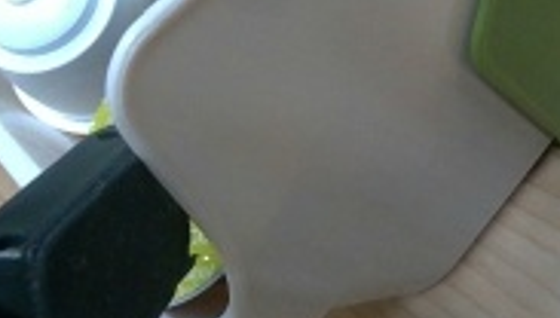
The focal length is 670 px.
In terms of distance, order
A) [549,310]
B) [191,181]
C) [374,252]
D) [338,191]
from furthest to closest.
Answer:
[549,310] > [374,252] > [338,191] > [191,181]

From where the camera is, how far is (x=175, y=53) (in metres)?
0.07

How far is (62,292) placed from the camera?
0.07m

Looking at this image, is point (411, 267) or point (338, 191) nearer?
point (338, 191)

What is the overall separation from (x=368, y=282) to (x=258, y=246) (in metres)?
0.04

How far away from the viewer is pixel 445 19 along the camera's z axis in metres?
0.11

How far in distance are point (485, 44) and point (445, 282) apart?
0.07m

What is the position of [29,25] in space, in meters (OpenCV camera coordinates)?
(-0.057, -0.031, 0.164)

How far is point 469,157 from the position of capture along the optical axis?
142 mm

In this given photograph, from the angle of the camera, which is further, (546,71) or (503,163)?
(503,163)

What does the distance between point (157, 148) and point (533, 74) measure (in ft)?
0.28

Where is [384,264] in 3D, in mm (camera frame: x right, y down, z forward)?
(22, 22, 136)

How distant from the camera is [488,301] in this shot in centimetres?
15.7

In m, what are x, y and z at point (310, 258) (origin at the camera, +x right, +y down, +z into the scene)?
(0.005, 0.016, 0.110)

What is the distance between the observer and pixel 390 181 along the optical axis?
0.379 feet

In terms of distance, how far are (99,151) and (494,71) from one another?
0.07 metres

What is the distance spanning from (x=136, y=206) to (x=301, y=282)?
0.137 ft

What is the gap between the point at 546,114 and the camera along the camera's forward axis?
0.14 meters

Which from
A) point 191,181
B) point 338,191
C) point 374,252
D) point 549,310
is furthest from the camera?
point 549,310

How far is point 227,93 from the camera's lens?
0.08 meters

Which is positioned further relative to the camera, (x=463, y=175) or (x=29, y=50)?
(x=29, y=50)

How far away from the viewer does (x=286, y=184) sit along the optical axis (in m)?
0.10
